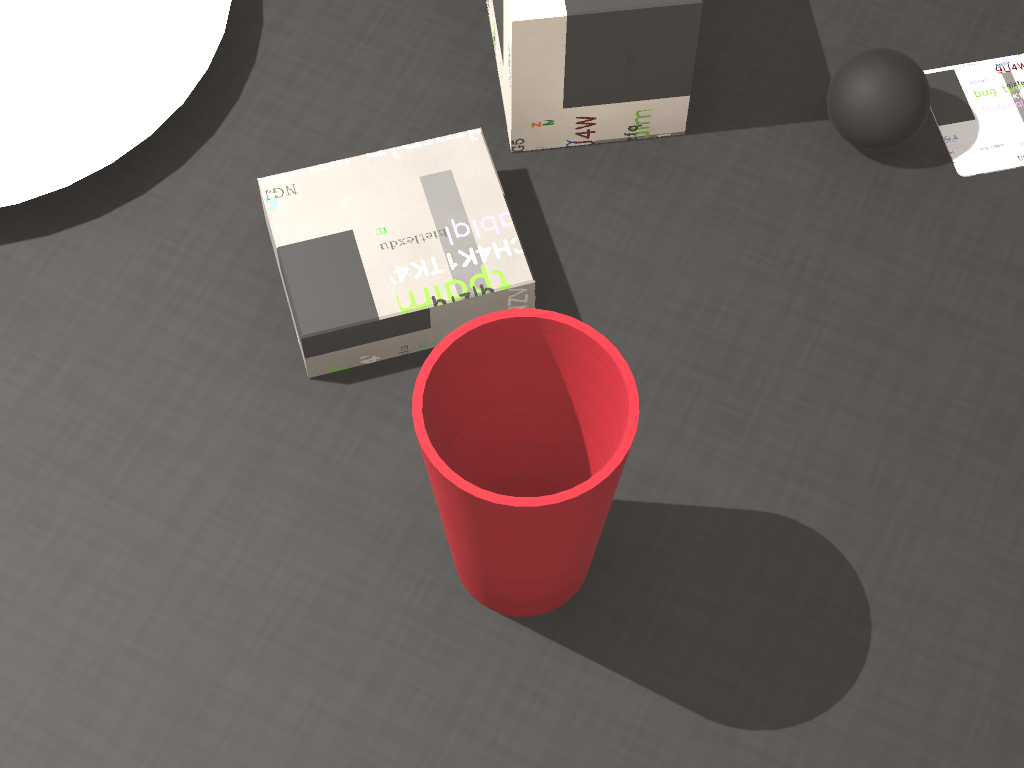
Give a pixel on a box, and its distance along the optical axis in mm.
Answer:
(394, 249), 659 mm

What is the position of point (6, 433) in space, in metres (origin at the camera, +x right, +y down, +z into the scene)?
(-0.182, 0.018, 0.653)

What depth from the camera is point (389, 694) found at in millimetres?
605

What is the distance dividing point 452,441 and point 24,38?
28.6cm

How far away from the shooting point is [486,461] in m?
0.613

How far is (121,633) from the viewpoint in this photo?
2.018 feet

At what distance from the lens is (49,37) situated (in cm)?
74.0

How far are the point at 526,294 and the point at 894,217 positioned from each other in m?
0.153

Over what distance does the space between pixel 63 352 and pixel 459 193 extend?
15.8 cm

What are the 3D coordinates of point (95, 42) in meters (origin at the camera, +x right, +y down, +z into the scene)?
(-0.170, -0.139, 0.739)

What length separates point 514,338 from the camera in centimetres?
56.3

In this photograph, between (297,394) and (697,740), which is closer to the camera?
(697,740)

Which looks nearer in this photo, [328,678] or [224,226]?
[328,678]

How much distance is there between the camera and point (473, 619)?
61.8 centimetres

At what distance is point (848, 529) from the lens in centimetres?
63.6

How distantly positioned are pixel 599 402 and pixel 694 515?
8.8 cm

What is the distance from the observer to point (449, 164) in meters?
0.678

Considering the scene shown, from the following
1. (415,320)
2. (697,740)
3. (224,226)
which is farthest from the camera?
(224,226)
